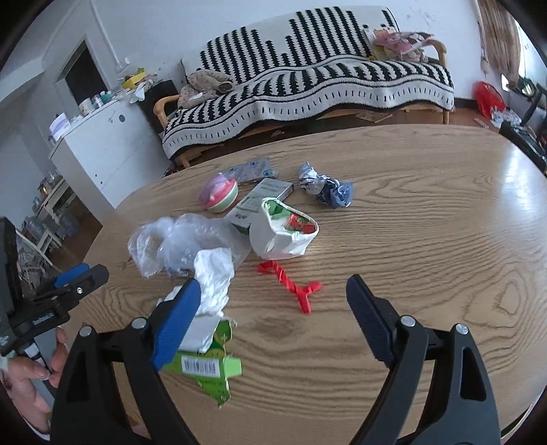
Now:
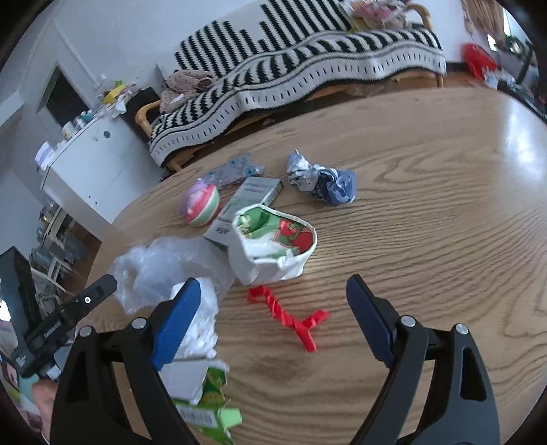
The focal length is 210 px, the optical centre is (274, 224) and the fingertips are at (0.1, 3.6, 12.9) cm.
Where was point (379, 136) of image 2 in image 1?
[377, 160]
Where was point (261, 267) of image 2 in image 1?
[278, 238]
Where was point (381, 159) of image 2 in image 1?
[376, 178]
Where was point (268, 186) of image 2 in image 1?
[282, 187]
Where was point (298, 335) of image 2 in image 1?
[298, 299]
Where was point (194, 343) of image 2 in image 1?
[208, 300]
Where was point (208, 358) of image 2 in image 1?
[218, 315]
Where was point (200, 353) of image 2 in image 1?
[212, 310]
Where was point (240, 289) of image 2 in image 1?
[251, 263]
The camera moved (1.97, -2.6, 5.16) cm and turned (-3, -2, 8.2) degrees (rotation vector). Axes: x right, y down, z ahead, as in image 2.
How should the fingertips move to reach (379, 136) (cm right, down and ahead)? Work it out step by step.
Same point in image 1: (377, 160)
Lens distortion: too large to triangulate
Depth: about 23.1 cm
Right of the camera: about 13.7 cm
Down from the camera: about -11.5 cm
Offset = (right, down, depth) - fingertips = (13.7, -11.5, 23.1) - (0.1, 3.6, 12.9) = (13.6, -15.1, 10.2) cm
Between the fingers? no
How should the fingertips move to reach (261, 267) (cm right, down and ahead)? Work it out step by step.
Same point in image 1: (278, 238)
Lens distortion: small
Corrected for the turn = (278, 238) rotated by (3, 2, -8.2) degrees = (286, 226)
Parallax in y = 226 - 267 = -41 px
Pixels from centre = 226 - 224 = 2 px
Depth = (focal length * move down - pixels from centre * move ahead) / parallax = (210 * (-2.6) - 2 * 5.16) / (-41) = (-546 - 10.32) / (-41) = -556.32 / (-41) = 13.6 cm
Right of the camera = (x - centre x) * depth / focal length = (261 - 274) * 13.6 / 210 = -0.8 cm
Down from the camera = (y - centre y) * depth / focal length = (267 - 224) * 13.6 / 210 = 2.8 cm
Offset = (right, down, depth) - fingertips = (-0.8, 2.8, 13.6) - (0.1, 3.6, 12.9) = (-0.9, -0.8, 0.7) cm
Between the fingers? maybe
